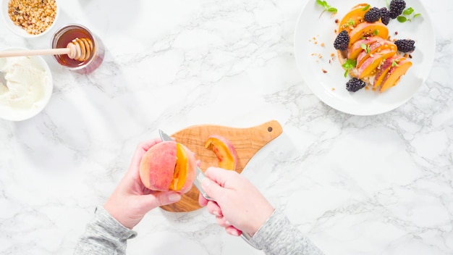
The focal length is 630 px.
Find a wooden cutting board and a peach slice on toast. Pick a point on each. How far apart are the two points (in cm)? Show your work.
Wooden cutting board: pixel (208, 156), depth ≈ 101.9 cm
Peach slice on toast: pixel (368, 31), depth ≈ 100.2 cm
Offset across the image ≈ 32.4 cm
Depth offset = 101.9 − 100.2 = 1.7 cm
Total distance = √(offset across the image² + depth offset²) = √(32.4² + 1.7²) = 32.4 cm
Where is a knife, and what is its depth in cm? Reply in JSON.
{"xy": [200, 189], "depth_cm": 92.3}
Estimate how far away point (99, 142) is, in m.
1.06
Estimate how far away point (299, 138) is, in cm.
105.9
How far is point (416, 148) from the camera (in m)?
1.06
